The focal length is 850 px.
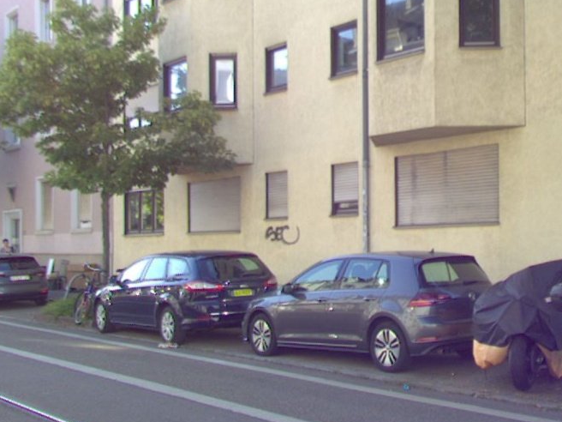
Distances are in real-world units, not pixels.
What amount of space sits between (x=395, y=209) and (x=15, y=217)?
69.0ft

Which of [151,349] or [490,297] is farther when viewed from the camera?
[151,349]

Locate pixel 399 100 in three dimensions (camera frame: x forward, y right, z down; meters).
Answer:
(14.08, 1.98, -1.78)

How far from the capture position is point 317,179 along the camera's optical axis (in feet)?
57.7

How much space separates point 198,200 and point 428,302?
1242 centimetres

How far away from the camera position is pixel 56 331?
1842cm

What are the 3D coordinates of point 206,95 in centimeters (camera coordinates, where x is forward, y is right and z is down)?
(1992, -165, -255)

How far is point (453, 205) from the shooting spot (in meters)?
14.4

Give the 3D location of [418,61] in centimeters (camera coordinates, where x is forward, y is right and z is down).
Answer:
(1367, 224, -235)

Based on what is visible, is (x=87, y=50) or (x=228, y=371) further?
(x=87, y=50)

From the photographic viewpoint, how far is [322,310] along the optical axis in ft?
37.3

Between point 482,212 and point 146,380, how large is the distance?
6398 millimetres

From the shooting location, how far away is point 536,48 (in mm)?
12952

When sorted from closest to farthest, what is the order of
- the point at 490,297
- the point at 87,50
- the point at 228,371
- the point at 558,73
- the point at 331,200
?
the point at 490,297, the point at 228,371, the point at 558,73, the point at 331,200, the point at 87,50

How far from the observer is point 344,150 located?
16861 mm

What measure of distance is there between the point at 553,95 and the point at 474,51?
57.4 inches

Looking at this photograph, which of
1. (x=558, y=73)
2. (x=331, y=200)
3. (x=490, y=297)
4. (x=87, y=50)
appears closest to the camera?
(x=490, y=297)

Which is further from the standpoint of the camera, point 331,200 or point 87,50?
point 87,50

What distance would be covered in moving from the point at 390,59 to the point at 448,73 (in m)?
1.35

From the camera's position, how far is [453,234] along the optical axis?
14350 mm

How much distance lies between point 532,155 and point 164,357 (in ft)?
20.9

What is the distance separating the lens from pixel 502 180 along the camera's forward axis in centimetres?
1347

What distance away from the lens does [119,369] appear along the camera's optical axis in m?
11.3
